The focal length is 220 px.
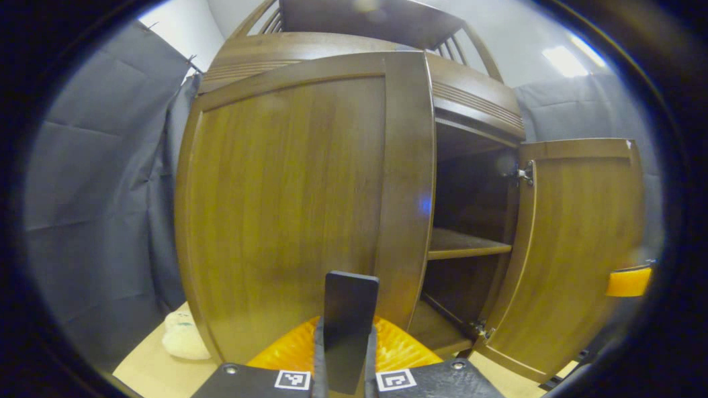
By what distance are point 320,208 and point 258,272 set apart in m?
0.10

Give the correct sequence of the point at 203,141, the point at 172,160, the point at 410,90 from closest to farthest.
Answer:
the point at 410,90 → the point at 203,141 → the point at 172,160

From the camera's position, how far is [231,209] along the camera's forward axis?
0.20 metres

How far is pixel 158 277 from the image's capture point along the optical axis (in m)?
0.62

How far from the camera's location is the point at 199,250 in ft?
0.66

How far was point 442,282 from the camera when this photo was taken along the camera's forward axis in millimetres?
566

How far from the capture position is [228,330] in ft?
0.63

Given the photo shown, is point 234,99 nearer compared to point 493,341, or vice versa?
point 234,99

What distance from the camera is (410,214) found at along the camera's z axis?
148 mm

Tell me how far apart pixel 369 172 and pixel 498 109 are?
1.138ft

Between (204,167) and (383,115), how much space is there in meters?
0.20

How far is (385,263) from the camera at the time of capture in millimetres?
157

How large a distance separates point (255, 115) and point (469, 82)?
0.36 m

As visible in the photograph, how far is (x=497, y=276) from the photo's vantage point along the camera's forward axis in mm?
353

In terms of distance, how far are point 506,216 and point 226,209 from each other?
0.48 meters

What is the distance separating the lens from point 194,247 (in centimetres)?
20.3

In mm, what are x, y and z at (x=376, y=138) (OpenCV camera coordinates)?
(18, -54, 163)

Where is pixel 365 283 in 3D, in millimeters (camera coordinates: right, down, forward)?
(7, 53, 110)

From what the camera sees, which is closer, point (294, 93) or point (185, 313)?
point (294, 93)

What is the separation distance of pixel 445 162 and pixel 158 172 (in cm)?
122.9

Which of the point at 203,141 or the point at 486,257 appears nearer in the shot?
the point at 203,141

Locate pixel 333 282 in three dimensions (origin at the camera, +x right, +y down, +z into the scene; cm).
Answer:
(-1.1, 5.4, 11.5)

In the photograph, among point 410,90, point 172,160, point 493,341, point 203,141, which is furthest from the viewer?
point 172,160
